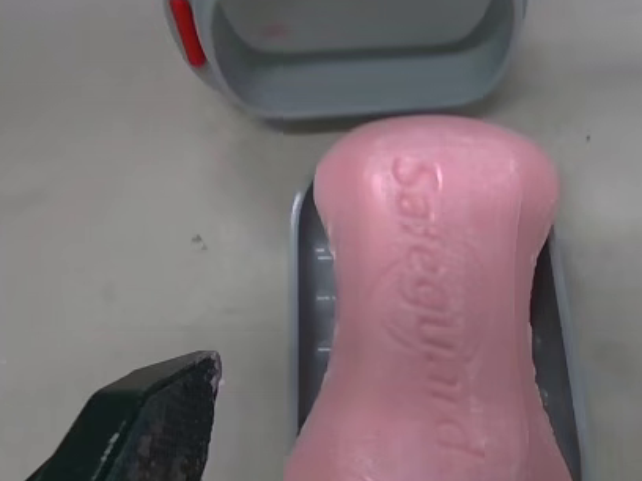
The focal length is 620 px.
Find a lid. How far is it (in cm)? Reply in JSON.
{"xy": [424, 46], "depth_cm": 14.7}
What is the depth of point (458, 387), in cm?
10.4
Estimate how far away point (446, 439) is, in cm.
10.1
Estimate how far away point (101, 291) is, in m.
0.141
